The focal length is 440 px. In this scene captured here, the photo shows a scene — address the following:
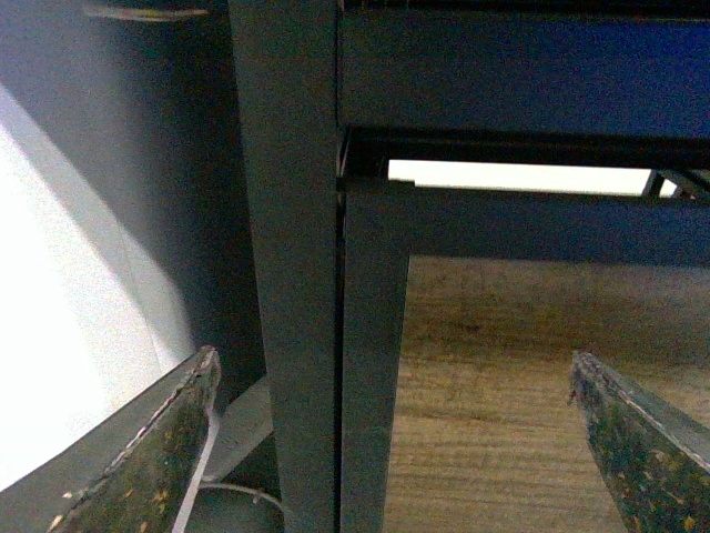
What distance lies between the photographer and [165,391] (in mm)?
79

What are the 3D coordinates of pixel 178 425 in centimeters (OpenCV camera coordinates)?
(-3.2, 2.8, 8.0)

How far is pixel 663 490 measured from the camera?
0.240 feet

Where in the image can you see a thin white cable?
(201,472)

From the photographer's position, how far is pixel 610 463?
0.09 meters

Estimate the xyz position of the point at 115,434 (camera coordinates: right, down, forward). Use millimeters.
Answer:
(-37, 26, 69)

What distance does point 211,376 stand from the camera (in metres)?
0.09

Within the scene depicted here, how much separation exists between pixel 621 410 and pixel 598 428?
0.033 ft

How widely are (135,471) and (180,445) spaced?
0.043 feet

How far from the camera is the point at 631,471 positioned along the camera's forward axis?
0.08m

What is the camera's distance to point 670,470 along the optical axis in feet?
0.23

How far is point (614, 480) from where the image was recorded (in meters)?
0.09

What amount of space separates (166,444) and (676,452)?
0.08m

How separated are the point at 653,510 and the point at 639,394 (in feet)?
0.06

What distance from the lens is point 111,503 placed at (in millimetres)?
64
